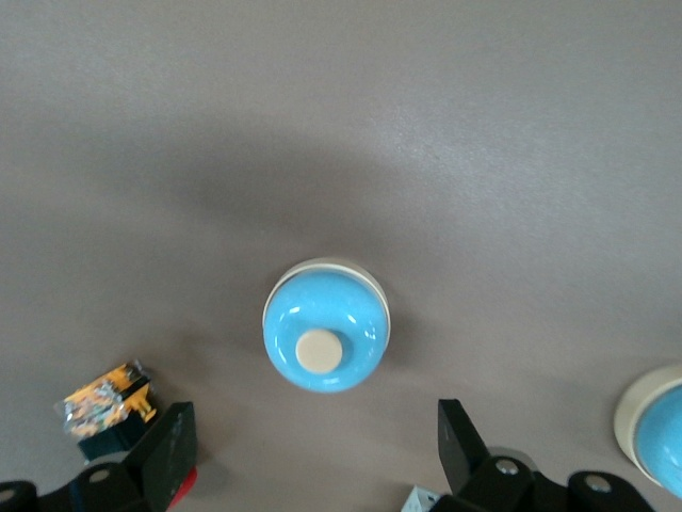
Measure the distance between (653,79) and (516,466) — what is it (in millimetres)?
181

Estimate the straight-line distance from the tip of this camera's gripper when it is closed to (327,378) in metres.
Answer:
0.023

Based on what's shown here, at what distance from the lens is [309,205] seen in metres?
0.206

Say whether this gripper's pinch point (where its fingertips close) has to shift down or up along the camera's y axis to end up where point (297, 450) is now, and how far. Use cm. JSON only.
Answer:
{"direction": "down", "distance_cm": 5.0}

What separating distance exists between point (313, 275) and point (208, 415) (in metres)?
0.111

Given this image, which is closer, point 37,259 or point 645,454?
point 645,454

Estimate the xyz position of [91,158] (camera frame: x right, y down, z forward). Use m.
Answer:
(-0.129, -0.051, 0.210)

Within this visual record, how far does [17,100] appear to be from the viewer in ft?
0.679

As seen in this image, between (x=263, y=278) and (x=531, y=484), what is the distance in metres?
0.152

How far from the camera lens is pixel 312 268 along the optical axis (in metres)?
0.200

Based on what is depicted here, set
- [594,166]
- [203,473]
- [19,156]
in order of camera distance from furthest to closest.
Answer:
[203,473]
[19,156]
[594,166]

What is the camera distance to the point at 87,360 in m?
0.233

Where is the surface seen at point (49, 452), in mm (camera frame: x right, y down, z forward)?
(-179, 119, 248)

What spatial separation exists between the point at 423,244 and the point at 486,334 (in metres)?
0.057

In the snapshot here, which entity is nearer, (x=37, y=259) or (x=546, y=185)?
(x=546, y=185)

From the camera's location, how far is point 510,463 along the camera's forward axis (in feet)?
0.339

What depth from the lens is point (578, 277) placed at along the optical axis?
202 millimetres

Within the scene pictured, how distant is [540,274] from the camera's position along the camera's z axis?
0.203 metres

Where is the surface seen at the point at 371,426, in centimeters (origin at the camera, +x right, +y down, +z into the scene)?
(1.5, 9.3, 22.7)

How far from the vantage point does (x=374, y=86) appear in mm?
192

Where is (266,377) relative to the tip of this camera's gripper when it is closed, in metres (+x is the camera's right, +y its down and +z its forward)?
(-0.031, 0.006, 0.063)

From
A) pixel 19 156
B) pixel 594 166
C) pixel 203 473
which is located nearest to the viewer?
pixel 594 166

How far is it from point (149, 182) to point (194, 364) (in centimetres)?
10.0

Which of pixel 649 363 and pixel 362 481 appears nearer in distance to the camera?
pixel 649 363

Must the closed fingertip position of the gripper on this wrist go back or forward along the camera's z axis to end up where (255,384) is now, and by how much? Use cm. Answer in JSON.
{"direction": "forward", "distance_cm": 6.4}

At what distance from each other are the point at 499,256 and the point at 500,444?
104mm

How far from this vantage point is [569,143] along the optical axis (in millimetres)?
190
